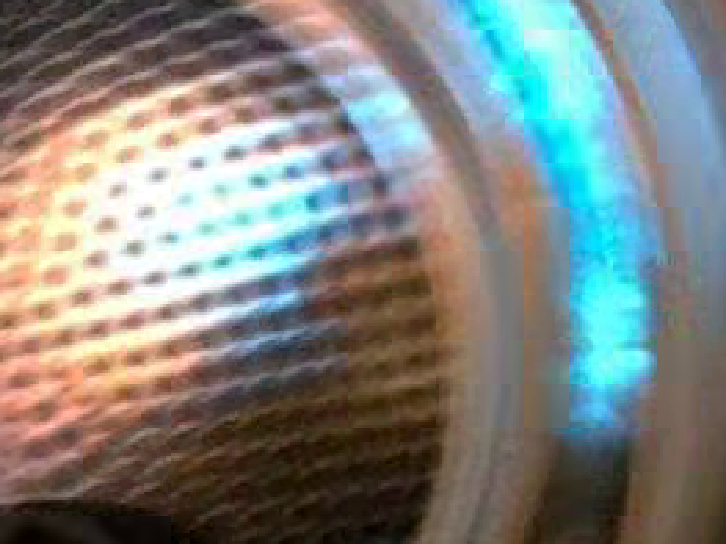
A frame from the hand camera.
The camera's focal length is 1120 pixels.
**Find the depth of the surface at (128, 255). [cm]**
39.7 cm

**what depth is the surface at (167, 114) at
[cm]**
39.6 cm

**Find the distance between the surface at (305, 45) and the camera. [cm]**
39.8 cm

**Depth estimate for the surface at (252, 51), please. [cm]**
39.7 cm

